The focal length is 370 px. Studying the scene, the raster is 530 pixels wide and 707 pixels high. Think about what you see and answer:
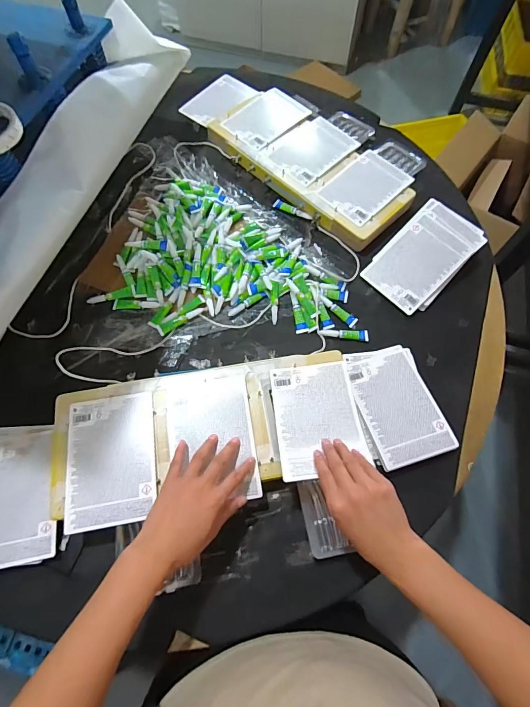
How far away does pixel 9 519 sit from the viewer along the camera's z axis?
0.488 m

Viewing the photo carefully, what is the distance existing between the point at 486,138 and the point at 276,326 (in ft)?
4.316

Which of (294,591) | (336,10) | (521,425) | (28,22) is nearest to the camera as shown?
(294,591)

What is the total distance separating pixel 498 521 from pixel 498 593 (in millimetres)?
208

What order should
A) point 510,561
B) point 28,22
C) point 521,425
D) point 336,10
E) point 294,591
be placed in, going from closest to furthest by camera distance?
point 294,591 → point 28,22 → point 510,561 → point 521,425 → point 336,10

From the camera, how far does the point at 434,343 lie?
2.037 feet

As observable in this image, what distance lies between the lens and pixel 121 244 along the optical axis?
66.5cm

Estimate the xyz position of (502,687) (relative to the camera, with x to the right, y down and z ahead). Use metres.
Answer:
(0.200, 0.282, 0.319)

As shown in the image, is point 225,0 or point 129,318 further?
point 225,0

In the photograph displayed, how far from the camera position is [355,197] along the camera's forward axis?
69.1 centimetres

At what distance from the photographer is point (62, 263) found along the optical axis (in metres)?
0.655

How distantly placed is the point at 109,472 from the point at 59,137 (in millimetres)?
475

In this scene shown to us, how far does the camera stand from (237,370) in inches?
21.69

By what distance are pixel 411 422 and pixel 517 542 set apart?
1016 millimetres

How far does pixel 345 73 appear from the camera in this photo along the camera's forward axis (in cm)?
213.7

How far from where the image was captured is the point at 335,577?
48.8cm

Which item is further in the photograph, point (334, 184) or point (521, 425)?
point (521, 425)

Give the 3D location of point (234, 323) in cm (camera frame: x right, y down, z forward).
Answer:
(-5.1, -5.2, 62.7)

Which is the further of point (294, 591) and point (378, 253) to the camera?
point (378, 253)

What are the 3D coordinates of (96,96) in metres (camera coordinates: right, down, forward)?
(-0.254, -0.388, 0.547)

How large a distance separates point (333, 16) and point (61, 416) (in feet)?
8.055

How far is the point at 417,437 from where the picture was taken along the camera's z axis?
54.0 cm

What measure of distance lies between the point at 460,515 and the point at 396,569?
40.55 inches
